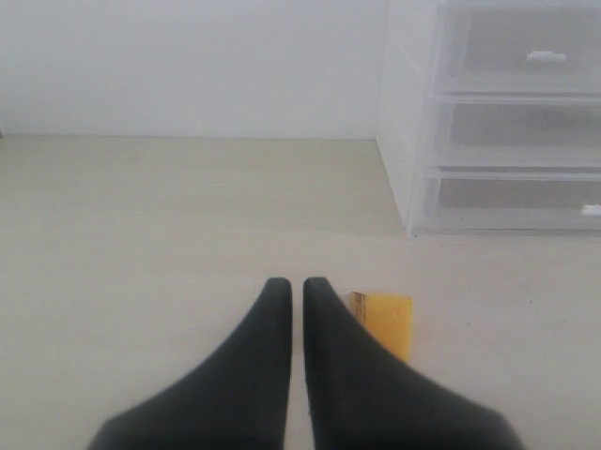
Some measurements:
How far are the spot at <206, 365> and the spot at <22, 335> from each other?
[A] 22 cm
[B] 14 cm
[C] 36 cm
[C]
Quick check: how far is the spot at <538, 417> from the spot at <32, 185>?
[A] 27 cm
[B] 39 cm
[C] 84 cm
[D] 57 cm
[D]
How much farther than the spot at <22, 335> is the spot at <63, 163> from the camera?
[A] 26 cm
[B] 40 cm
[A]
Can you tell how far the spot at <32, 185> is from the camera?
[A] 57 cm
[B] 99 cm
[A]
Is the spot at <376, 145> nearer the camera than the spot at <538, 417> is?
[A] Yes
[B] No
[B]
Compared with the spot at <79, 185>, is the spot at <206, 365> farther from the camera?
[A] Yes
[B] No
[B]
